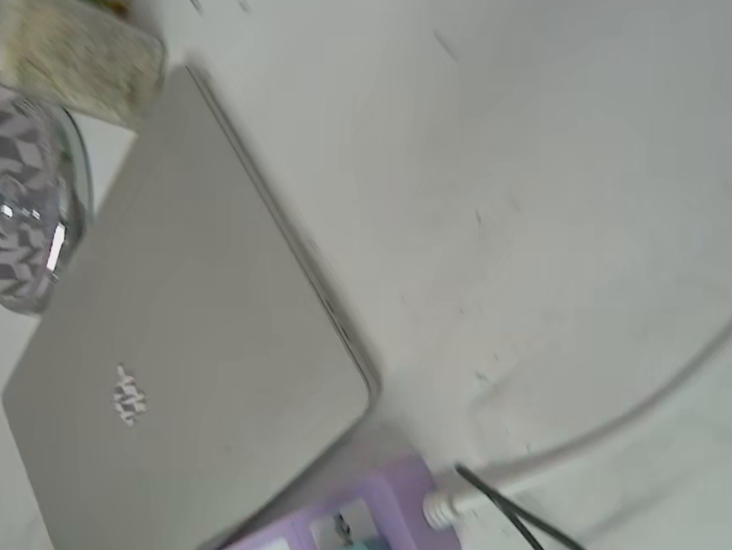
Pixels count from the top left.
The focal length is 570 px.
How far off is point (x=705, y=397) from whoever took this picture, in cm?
18.3 cm.

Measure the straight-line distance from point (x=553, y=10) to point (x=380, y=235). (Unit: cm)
9.5 cm.

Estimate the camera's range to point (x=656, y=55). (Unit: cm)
20.3 cm.

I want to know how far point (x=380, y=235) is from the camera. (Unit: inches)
9.8 in.

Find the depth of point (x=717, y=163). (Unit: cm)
19.0 cm.

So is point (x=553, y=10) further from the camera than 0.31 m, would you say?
No.

